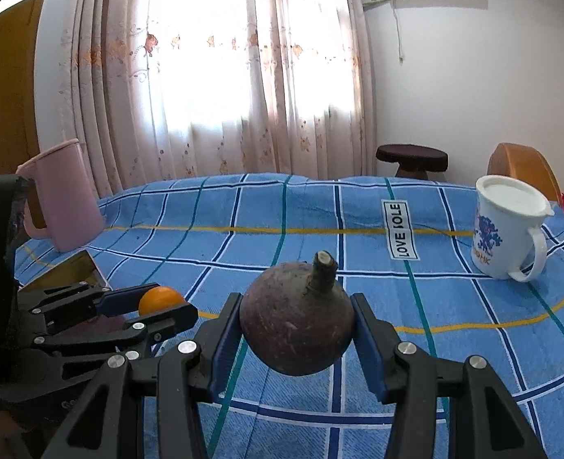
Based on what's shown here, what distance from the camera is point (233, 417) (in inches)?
5.13

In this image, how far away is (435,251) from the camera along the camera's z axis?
26.7 cm

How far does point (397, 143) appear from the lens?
214.7cm

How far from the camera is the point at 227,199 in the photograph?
1.276 feet

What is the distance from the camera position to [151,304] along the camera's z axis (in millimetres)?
152

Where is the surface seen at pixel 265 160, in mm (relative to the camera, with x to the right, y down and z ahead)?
(-96, -399, 1423)

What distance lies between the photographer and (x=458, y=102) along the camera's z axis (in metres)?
1.568

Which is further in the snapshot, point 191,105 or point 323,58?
point 323,58

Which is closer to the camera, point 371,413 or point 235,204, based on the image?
point 371,413

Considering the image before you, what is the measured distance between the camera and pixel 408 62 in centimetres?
172.0

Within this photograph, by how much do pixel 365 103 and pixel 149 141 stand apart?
1.841m

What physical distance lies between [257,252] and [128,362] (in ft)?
0.814

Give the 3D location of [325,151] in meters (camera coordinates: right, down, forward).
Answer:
(0.333, -0.602, 1.849)

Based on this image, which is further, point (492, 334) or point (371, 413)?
point (492, 334)

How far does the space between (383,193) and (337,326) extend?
0.908 ft

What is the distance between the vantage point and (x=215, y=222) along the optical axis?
14.87 inches

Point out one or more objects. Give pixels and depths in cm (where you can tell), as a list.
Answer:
- white printed mug (506,229): 17.6 cm
- round dark purple fruit (297,326): 8.4 cm
- pink jug (62,197)
- dark round stool (411,158): 164.2 cm
- orange (161,299): 15.4 cm

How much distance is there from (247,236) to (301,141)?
1433 mm
